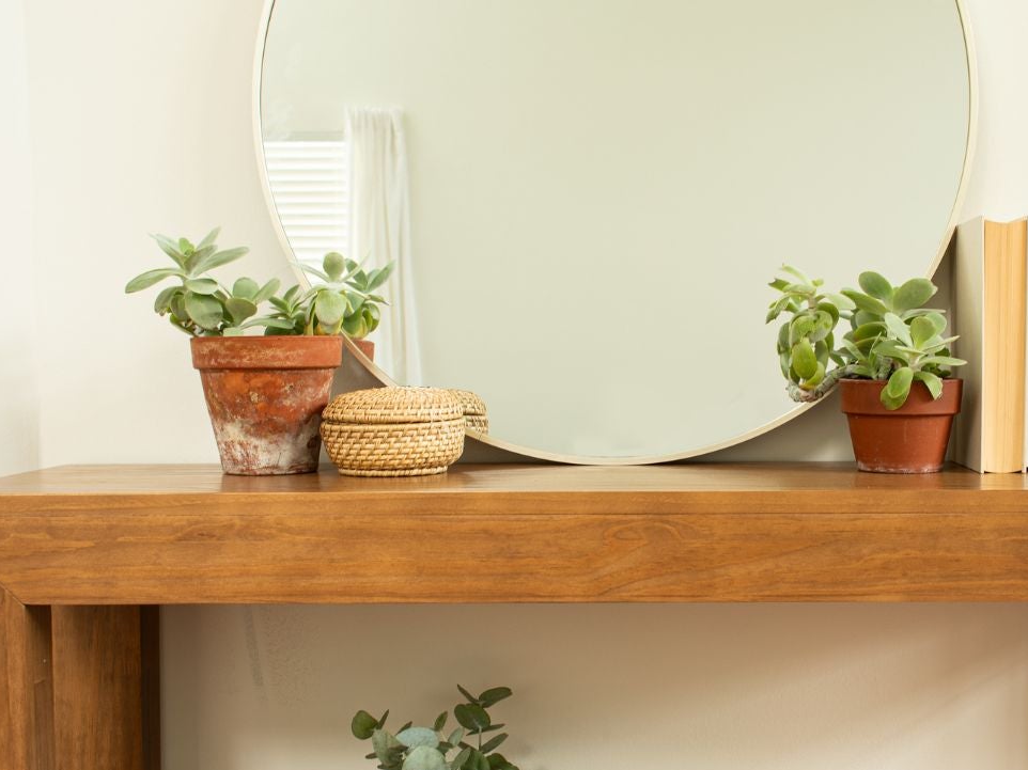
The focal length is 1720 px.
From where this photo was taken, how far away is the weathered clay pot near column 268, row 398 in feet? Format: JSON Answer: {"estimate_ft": 4.8}
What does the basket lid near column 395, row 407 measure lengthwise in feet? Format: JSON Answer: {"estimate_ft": 0.4}
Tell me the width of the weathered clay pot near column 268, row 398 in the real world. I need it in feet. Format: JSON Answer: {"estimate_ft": 0.4}
